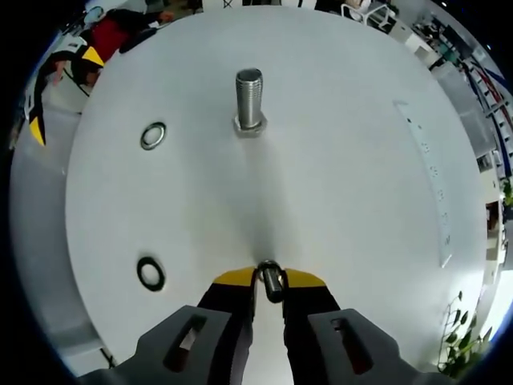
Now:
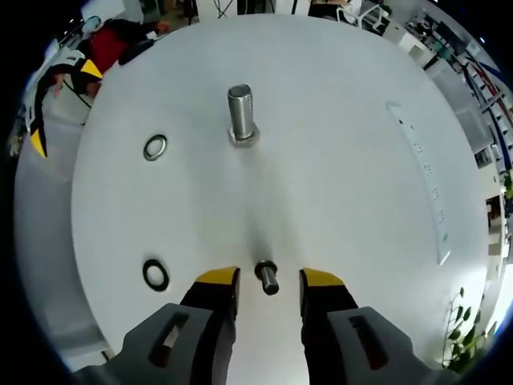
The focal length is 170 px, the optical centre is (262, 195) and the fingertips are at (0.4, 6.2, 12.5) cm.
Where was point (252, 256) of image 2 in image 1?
[253, 256]
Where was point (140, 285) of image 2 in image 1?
[134, 284]
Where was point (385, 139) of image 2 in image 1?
[394, 137]
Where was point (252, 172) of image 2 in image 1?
[256, 164]
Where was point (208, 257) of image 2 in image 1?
[204, 256]
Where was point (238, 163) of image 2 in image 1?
[242, 154]
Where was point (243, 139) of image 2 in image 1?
[249, 129]
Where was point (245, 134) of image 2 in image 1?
[252, 123]
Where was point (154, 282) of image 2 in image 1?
[149, 281]
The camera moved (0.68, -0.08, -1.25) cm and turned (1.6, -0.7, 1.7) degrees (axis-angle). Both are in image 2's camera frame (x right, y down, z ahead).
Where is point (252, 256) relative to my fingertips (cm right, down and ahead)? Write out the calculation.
In image 1: (253, 256)
Lens distortion: small
Without the rotation = (253, 256) rotated by (-1.6, 0.7, -1.7) degrees = (257, 262)
Parallax in y = 262 - 256 = 6 px, too small to triangulate
Depth by eye ≈ 14.6 cm
Right of the camera ≈ -1.0 cm
Down from the camera ≈ 5.4 cm
Offset = (right, down, depth) - fingertips = (-1.0, 5.4, 14.6) - (0.4, 6.2, 12.5) = (-1.4, -0.8, 2.1) cm
Would the fingertips close on that exact spot? no
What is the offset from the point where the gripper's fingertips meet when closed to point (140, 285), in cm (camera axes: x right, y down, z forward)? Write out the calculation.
In image 1: (134, 284)
Lens distortion: too large to triangulate
Depth by eye ≈ 13.0 cm
Right of the camera ≈ -13.3 cm
Down from the camera ≈ 9.8 cm
Offset = (right, down, depth) - fingertips = (-13.3, 9.8, 13.0) - (0.4, 6.2, 12.5) = (-13.7, 3.6, 0.5) cm
Would the fingertips close on that exact spot? no
